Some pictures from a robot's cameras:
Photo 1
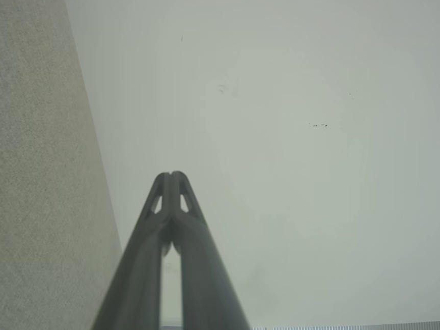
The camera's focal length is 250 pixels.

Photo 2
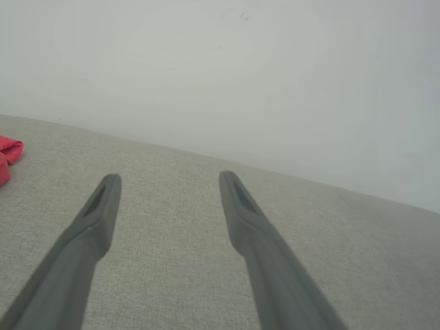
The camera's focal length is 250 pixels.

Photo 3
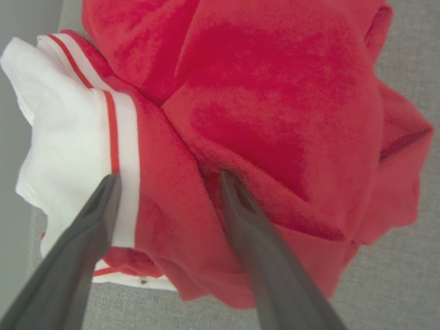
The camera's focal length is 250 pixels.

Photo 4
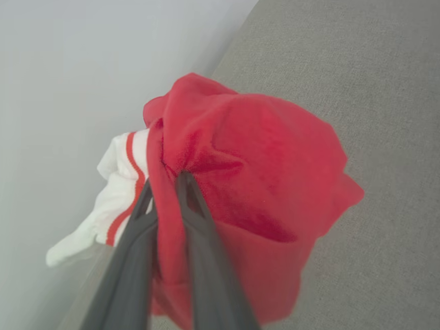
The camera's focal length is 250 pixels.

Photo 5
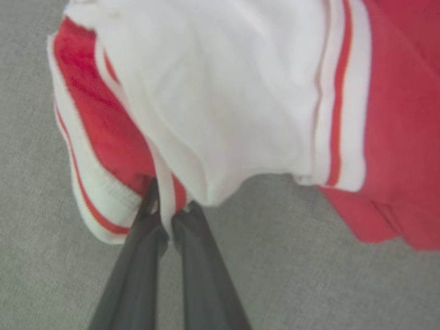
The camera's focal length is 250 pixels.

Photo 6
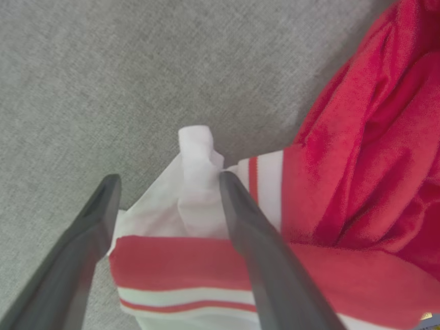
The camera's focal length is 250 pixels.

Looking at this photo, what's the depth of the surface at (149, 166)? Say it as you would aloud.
Thirteen centimetres

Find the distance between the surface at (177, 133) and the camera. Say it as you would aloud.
Twelve centimetres

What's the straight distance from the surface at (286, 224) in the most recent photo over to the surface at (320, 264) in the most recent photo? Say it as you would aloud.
Two centimetres

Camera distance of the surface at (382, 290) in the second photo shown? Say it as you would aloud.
Thirty-one centimetres

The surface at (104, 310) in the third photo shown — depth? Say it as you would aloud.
Sixteen centimetres

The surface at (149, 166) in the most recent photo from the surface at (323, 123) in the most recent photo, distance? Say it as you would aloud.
Eight centimetres

